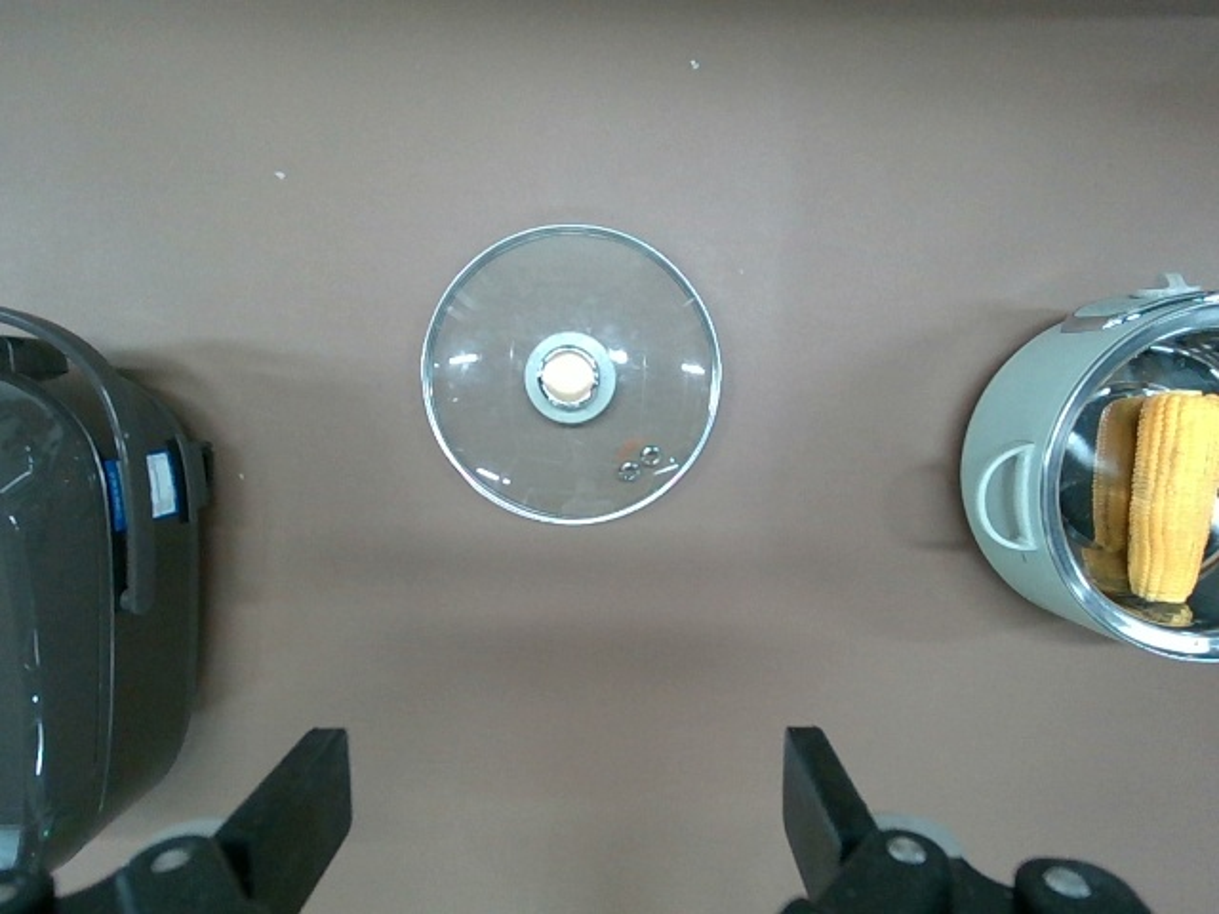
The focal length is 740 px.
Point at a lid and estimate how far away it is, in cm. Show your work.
Location: (574, 351)
Edge pixels: (570, 225), (570, 522)
Span in pixels = 522 - 225 = 297 px
Real span ≈ 23.9 cm
Depth = focal length * real span / span in pixels = 740 * 23.9 / 297 = 59.5 cm
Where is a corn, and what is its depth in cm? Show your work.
Location: (1174, 484)
Edge pixels: (1164, 601), (1183, 393)
Span in pixels = sqrt((1183 - 1164)^2 + (601 - 393)^2) = 209 px
Real span ≈ 14.8 cm
Depth = focal length * real span / span in pixels = 740 * 14.8 / 209 = 52.4 cm
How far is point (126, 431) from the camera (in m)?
0.471
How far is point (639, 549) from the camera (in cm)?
61.2
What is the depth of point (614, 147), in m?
0.583
